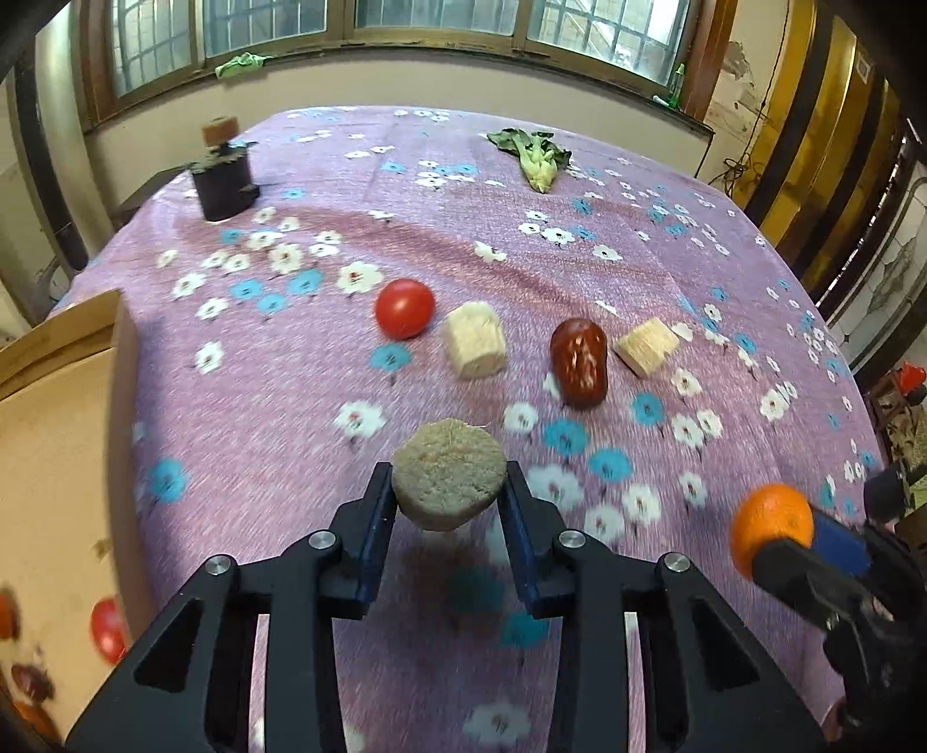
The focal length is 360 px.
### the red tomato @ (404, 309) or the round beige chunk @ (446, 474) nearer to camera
The round beige chunk

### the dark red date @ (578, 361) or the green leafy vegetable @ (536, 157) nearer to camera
The dark red date

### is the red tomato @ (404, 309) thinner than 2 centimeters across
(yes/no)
No

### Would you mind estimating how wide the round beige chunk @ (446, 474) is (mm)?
36 millimeters

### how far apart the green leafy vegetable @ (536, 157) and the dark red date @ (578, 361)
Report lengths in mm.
285 millimeters

